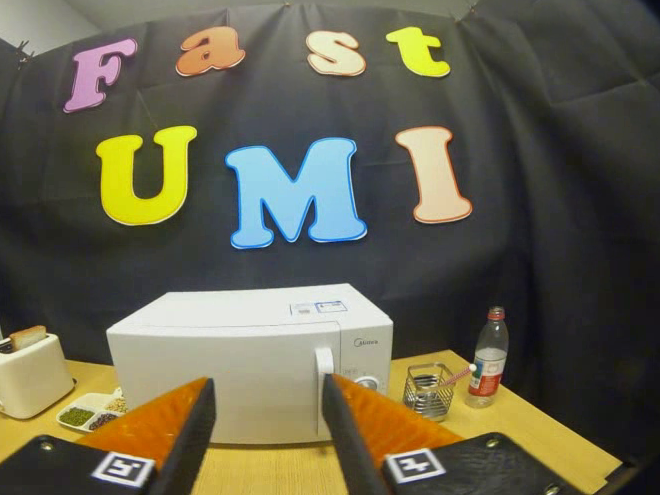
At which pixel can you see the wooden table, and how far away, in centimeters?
(262,486), 32.5 centimeters

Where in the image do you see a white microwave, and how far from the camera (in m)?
[247, 362], 0.397 m

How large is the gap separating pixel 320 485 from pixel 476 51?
1.415m

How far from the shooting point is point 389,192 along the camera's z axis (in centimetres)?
84.7

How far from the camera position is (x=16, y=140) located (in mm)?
658

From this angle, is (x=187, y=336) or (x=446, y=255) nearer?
(x=187, y=336)

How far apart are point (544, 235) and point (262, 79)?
36.97 inches

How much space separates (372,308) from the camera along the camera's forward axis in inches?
19.21

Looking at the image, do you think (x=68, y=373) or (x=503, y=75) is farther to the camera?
(x=503, y=75)

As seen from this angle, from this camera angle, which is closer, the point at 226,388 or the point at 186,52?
the point at 226,388

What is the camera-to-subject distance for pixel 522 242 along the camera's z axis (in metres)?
0.791

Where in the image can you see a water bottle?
(488, 357)

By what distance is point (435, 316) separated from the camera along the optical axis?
81.2cm

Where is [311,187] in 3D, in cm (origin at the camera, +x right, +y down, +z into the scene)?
(-4.5, -18.0, 84.5)

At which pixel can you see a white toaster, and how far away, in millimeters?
(22, 372), 363 millimeters

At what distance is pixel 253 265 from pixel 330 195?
29.1 cm

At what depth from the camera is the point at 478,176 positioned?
832 mm

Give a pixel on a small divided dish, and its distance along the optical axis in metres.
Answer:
(90,413), 0.430 metres

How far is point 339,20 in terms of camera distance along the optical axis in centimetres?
90.5

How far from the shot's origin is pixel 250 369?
15.67 inches

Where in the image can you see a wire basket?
(428, 389)

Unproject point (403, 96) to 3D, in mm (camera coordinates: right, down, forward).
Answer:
(241, -516, 878)

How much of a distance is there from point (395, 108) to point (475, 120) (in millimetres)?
252
